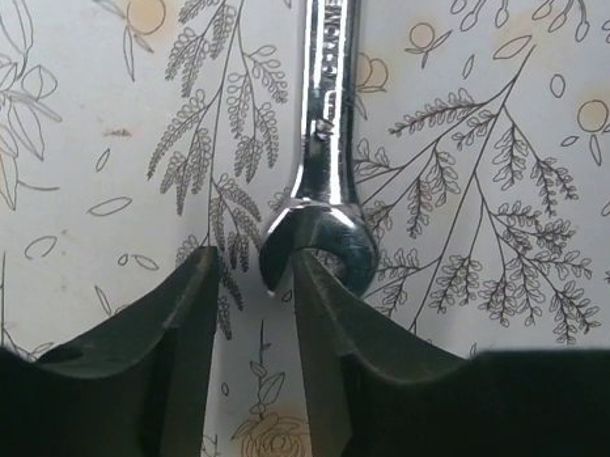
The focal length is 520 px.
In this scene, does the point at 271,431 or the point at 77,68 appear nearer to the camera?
the point at 77,68

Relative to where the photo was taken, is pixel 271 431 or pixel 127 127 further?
pixel 271 431

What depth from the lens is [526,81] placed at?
5.82 inches

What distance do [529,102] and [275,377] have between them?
0.362ft

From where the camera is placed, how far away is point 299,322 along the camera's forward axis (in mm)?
138

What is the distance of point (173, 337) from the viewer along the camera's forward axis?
8.3cm

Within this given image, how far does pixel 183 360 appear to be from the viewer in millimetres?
86

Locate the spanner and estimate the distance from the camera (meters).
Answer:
[325,76], 0.141 meters

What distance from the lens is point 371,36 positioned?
0.141m

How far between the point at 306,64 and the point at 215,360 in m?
0.092

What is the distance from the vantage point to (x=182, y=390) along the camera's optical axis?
3.32 inches

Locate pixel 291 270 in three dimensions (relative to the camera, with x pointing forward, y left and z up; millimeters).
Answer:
(153, 4, -12)

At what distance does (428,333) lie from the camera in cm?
16.3

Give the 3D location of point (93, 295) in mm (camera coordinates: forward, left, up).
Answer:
(151, 64, -20)

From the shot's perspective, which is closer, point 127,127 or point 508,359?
point 508,359

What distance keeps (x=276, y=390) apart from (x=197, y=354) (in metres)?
0.068

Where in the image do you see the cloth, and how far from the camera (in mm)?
(47, 76), 135 mm

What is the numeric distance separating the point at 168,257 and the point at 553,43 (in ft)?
0.411

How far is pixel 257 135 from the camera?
14.4 centimetres
